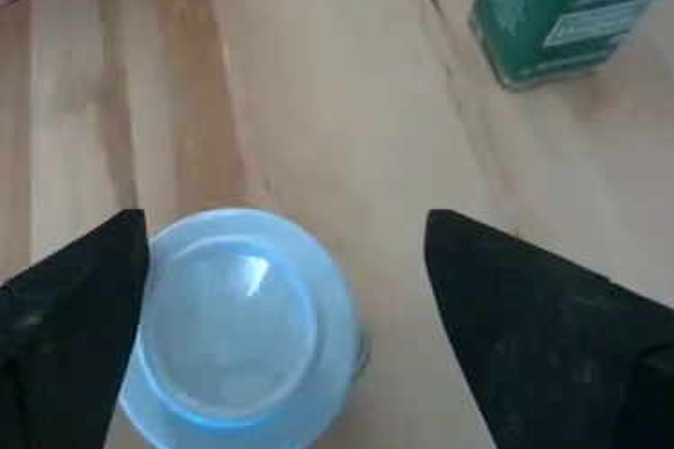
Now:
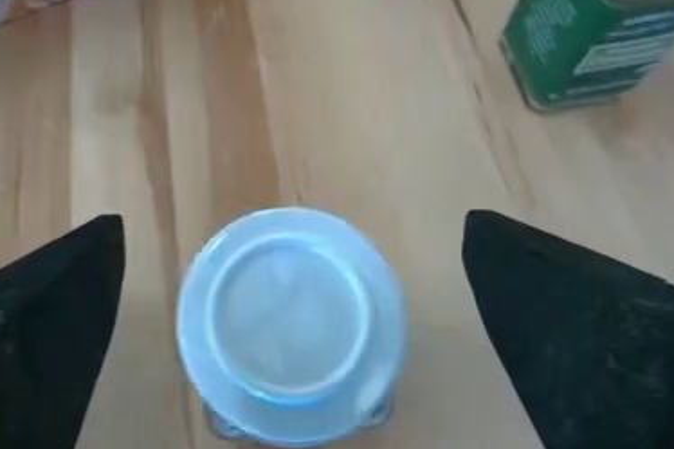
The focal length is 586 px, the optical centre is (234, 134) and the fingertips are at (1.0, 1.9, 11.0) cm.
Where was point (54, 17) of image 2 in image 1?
[12, 14]
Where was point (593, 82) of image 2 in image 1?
[565, 54]
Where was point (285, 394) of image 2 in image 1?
[223, 417]
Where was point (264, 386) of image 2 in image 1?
[199, 409]
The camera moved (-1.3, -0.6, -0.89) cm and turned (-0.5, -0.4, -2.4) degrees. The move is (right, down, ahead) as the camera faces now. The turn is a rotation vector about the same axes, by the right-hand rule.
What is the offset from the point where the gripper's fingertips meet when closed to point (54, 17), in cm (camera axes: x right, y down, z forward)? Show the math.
Same point in image 1: (12, 14)
Lens distortion: small
With the camera's turn undone = (12, 14) rotated by (0.5, 0.4, 2.4) degrees = (22, 0)
Shift in x = 22 - 54 = -32 px
Pixels from centre = 22 - 234 = -212 px
Depth = (focal length * move right - pixels from centre * move ahead) / shift = (586 * (-1.3) - (-212) * (-0.89)) / (-32) = (-761.8 - 188.68) / (-32) = -950.48 / (-32) = 29.7 cm
Right of the camera = (x - centre x) * depth / focal length = (54 - 234) * 29.7 / 586 = -9.1 cm
Down from the camera = (y - centre y) * depth / focal length = (17 - 134) * 29.7 / 586 = -5.9 cm
From the fingertips = (right, down, depth) - fingertips = (-9.1, -5.9, 29.7) - (1.0, 1.9, 11.0) = (-10.1, -7.8, 18.7) cm
Would closing now pinch that exact spot? no
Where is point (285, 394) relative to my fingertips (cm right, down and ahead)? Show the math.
Same point in image 1: (223, 417)
Lens distortion: small
With the camera's turn undone = (223, 417) rotated by (0.5, 0.4, 2.4) degrees = (215, 410)
Shift in x = 215 - 285 = -70 px
Pixels from centre = 215 - 234 = -19 px
Depth = (focal length * move right - pixels from centre * move ahead) / shift = (586 * (-1.3) - (-19) * (-0.89)) / (-70) = (-761.8 - 16.91) / (-70) = -778.71 / (-70) = 11.1 cm
Right of the camera = (x - centre x) * depth / focal length = (285 - 234) * 11.1 / 586 = 1.0 cm
Down from the camera = (y - centre y) * depth / focal length = (394 - 134) * 11.1 / 586 = 4.9 cm
From the fingertips = (right, down, depth) - fingertips = (1.0, 4.9, 11.1) - (1.0, 1.9, 11.0) = (0.0, 3.0, 0.1) cm
Would closing now pinch that exact spot? no
